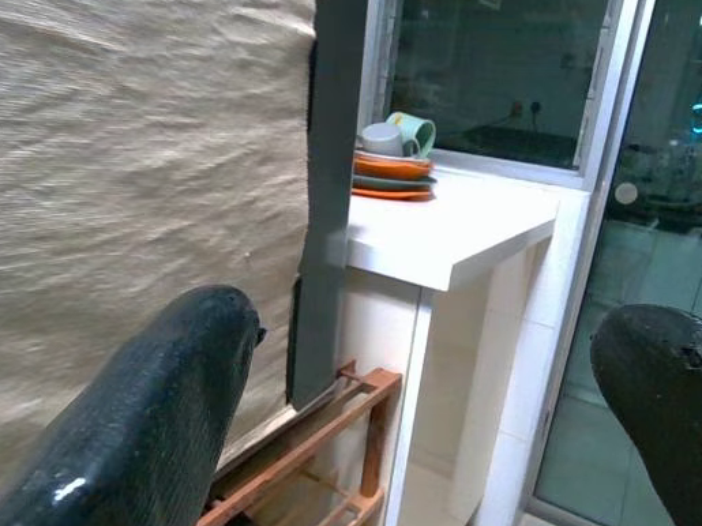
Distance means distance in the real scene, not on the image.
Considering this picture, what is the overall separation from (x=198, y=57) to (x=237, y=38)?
0.116 feet

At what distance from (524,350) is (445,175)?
37.4 centimetres

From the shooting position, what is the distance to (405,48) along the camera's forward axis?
112.0 centimetres

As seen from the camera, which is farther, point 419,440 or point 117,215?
point 419,440

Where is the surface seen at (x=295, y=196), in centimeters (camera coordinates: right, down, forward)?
(-4.5, -5.4, 44.2)

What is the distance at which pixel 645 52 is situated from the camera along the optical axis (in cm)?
102.6

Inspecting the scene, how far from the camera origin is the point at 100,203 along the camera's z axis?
0.31 m

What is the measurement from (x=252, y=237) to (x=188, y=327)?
1.110 ft

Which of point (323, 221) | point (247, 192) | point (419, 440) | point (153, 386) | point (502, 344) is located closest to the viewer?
point (153, 386)

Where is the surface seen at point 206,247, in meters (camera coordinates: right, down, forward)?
(-0.098, -0.011, 0.376)

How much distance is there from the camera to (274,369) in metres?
0.48

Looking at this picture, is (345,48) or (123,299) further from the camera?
(345,48)

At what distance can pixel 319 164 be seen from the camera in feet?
1.52

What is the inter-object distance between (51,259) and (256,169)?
15.3 cm

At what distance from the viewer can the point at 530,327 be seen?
101.3 centimetres

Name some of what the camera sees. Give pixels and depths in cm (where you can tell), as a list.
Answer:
- cloth (112, 154): 30.9 cm
- white counter (453, 236)

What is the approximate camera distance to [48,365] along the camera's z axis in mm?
309

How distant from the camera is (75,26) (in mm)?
279
